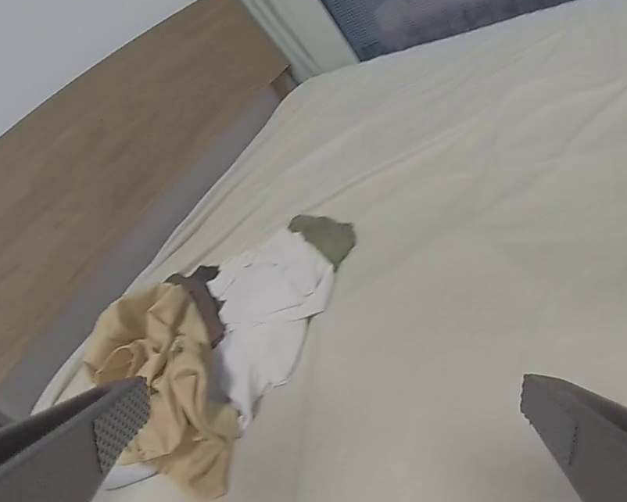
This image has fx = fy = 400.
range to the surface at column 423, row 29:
125.4 cm
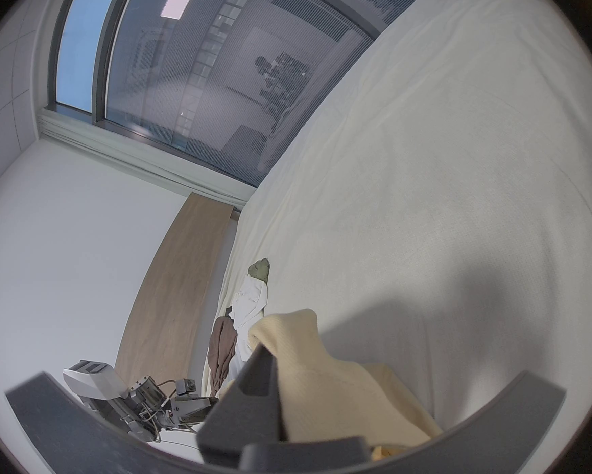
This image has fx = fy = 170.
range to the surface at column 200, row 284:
98.1 cm
